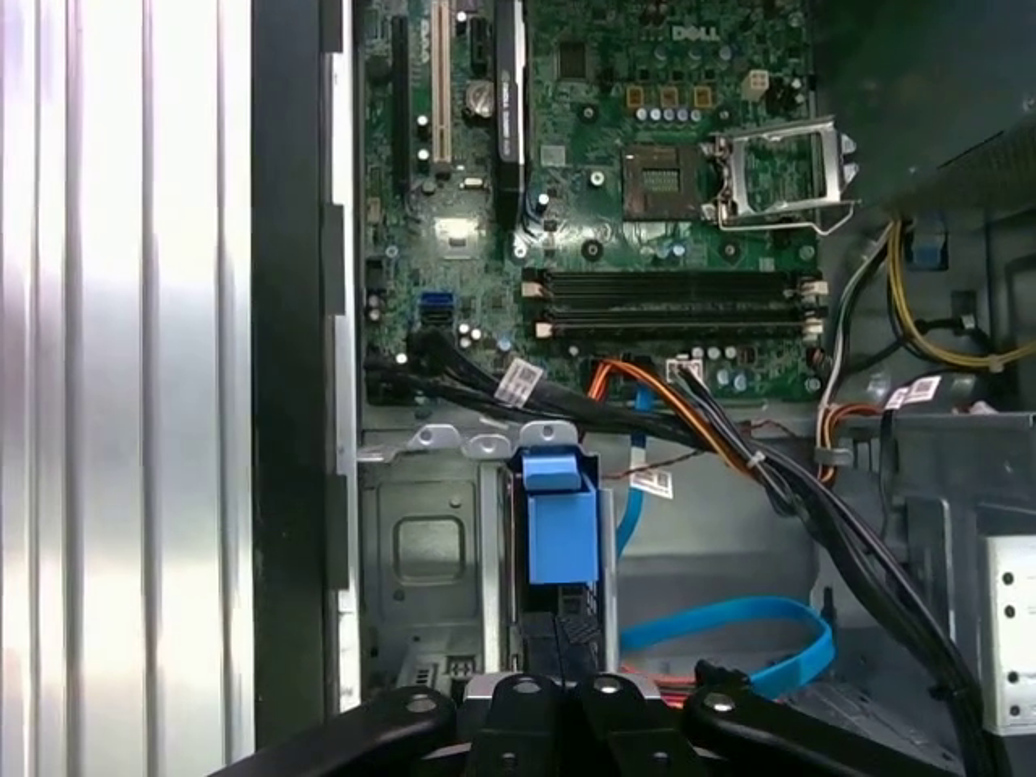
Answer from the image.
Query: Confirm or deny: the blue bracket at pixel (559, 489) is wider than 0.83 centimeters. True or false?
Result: true
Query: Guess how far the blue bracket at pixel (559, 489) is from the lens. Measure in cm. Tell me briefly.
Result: Around 19.3 centimeters.
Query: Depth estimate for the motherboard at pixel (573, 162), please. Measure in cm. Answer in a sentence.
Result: It's about 34.1 centimeters away.
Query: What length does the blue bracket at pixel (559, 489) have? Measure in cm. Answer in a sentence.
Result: It's 3.9 centimeters long.
